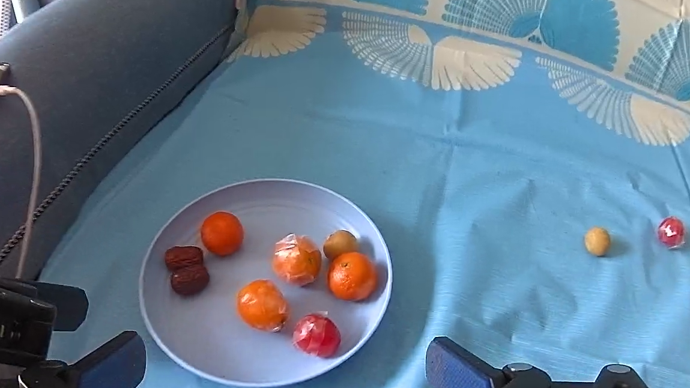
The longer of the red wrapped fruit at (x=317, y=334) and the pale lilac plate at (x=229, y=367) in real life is the pale lilac plate.
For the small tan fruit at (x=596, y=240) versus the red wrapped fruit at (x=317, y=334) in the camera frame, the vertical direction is up.
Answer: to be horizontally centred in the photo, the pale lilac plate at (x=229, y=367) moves right.
